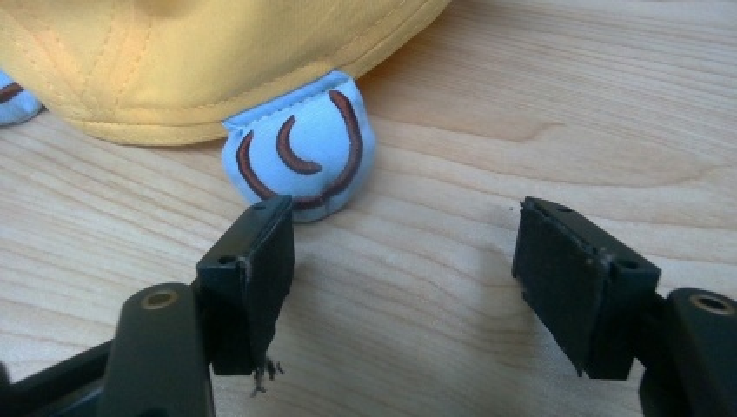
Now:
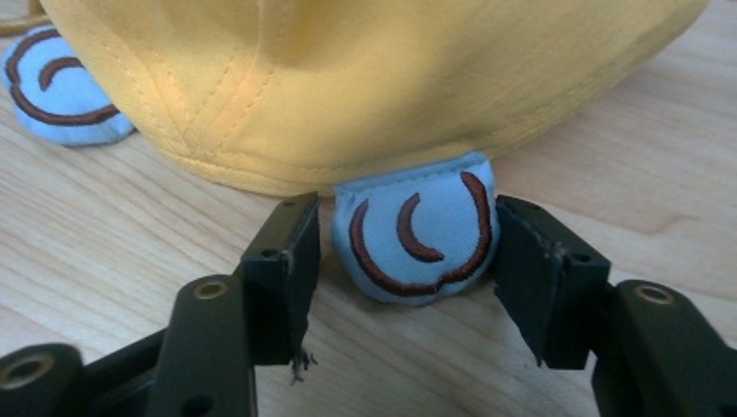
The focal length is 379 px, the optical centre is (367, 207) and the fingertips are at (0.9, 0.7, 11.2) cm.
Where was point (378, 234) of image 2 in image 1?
[262, 156]
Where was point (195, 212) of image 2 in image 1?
[104, 172]
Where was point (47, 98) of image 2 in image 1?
out of view
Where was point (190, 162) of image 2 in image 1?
[94, 125]
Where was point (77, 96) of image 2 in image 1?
out of view
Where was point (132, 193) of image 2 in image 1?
[43, 163]
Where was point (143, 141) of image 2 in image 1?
[50, 116]
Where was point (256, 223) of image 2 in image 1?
[163, 175]
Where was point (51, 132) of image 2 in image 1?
out of view
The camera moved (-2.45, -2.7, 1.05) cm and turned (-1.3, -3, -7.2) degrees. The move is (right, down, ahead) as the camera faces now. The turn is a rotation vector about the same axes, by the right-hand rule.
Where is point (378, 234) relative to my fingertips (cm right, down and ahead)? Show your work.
Match in image 1: (262, 156)
Lens distortion: small
Without the rotation = (262, 156) rotated by (1.3, 3, 7.2) degrees = (290, 137)
Shift in y = 137 − 234 = -97 px
Pixels from centre = 137 − 207 = -70 px
Depth = (focal length × move down − pixels from centre × move ahead) / shift = (379 × (-2.7) − (-70) × 1.05) / (-97) = (-1023.3 − (-73.5)) / (-97) = -949.8 / (-97) = 9.8 cm
Right of the camera = (x − centre x) × depth / focal length = (378 − 367) × 9.8 / 379 = 0.3 cm
Down from the camera = (y − centre y) × depth / focal length = (234 − 207) × 9.8 / 379 = 0.7 cm
From the fingertips = (right, down, depth) − fingertips = (0.3, 0.7, 9.8) − (0.9, 0.7, 11.2) = (-0.6, 0.0, -1.4) cm
If I closed now, would that point be between the fingertips? yes
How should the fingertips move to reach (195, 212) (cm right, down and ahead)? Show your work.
Match in image 1: (104, 172)
Lens distortion: small
Without the rotation = (104, 172) rotated by (1.3, 3, 7.2) degrees = (138, 134)
Shift in y = 134 − 212 = -78 px
Pixels from centre = 134 − 207 = -73 px
Depth = (focal length × move down − pixels from centre × move ahead) / shift = (379 × (-2.7) − (-73) × 1.05) / (-78) = (-1023.3 − (-76.65)) / (-78) = -946.65 / (-78) = 12.1 cm
Right of the camera = (x − centre x) × depth / focal length = (195 − 367) × 12.1 / 379 = -5.5 cm
Down from the camera = (y − centre y) × depth / focal length = (212 − 207) × 12.1 / 379 = 0.2 cm
From the fingertips = (right, down, depth) − fingertips = (-5.5, 0.2, 12.1) − (0.9, 0.7, 11.2) = (-6.4, -0.5, 0.9) cm
If I closed now, would that point be between the fingertips? no
